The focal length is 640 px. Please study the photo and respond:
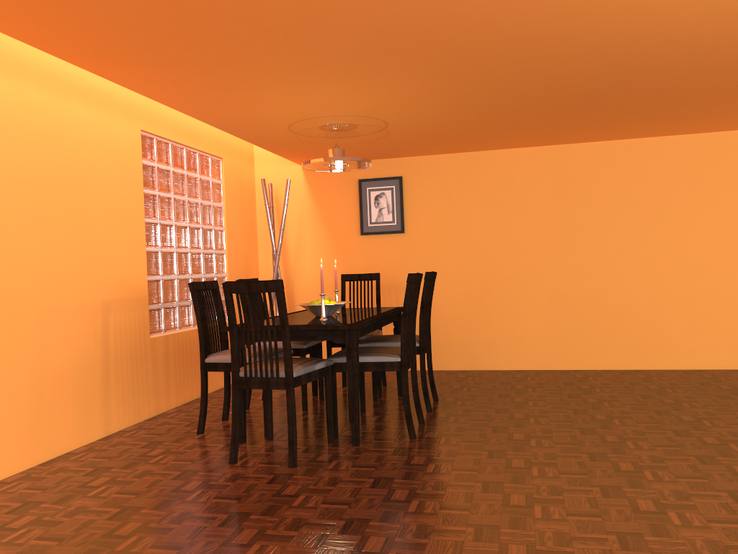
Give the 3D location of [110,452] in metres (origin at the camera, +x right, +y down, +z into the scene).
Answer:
(-1.24, 0.84, 3.07)

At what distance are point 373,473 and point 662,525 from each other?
3.55ft

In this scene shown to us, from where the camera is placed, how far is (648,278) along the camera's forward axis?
473 cm

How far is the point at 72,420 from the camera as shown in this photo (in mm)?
3144

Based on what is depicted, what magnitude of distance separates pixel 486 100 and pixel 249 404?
226 centimetres

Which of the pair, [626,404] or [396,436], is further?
[626,404]

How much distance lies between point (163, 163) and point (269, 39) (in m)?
1.90

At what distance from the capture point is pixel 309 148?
15.2 feet

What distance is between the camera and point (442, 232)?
5.08 metres

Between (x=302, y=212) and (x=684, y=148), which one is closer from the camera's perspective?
(x=684, y=148)

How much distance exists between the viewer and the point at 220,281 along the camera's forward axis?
479cm

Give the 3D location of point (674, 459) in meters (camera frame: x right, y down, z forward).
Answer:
(1.25, 0.75, 2.61)

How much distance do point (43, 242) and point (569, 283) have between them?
3582 mm

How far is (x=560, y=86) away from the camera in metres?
3.25

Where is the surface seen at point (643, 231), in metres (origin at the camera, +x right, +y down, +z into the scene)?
(2.03, -0.33, 4.73)

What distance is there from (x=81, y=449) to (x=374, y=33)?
2388 mm

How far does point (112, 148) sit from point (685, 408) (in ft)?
11.3

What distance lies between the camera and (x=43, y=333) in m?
2.98

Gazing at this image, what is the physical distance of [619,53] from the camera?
2.75 m

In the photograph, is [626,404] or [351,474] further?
[626,404]

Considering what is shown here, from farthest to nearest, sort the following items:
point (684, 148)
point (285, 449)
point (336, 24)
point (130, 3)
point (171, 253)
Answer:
point (684, 148) > point (171, 253) > point (285, 449) > point (336, 24) > point (130, 3)

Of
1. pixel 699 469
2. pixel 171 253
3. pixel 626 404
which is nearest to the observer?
pixel 699 469

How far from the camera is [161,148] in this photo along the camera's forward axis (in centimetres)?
406
